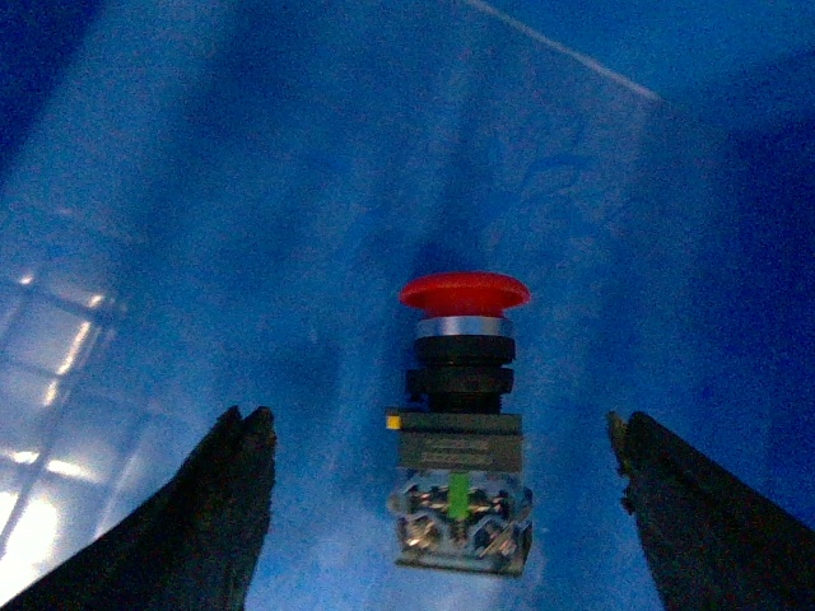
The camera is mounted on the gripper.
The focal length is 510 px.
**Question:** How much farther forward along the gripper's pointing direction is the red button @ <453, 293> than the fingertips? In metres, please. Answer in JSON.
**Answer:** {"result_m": 0.06}

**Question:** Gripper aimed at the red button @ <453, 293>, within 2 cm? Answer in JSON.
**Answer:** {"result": true}

